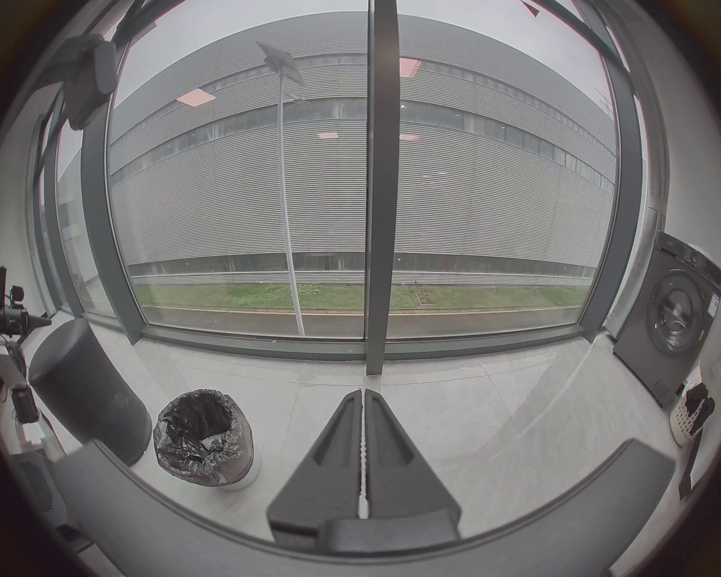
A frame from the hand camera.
Give me the range from the camera to point <500, 134>. Answer in a sentence.

It's about 48.4 cm away.

At what distance from the camera does point <502, 316> appear? Tell me briefly.

82.5 cm or so.

Can you tell if point <288, 227> is closer to the camera than point <305, 325>? (yes/no)

yes

